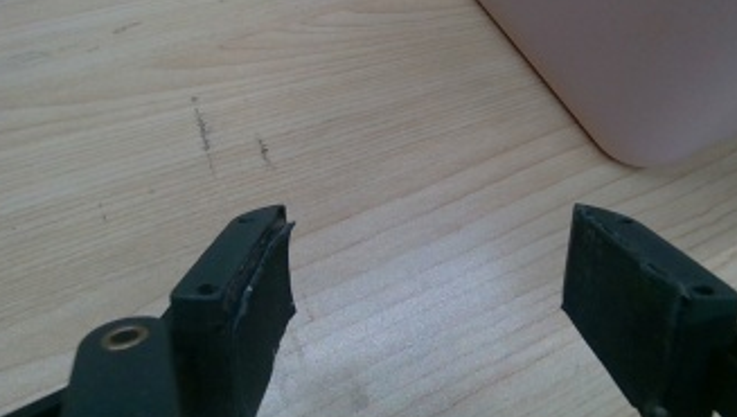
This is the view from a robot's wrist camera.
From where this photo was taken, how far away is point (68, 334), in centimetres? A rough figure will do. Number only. 16
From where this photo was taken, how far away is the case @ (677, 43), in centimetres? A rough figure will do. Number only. 15
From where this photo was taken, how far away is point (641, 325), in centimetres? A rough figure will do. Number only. 8
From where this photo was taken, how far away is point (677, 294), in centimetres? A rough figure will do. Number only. 7
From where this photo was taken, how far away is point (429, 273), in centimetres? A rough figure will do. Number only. 17
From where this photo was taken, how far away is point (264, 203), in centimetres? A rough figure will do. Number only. 19
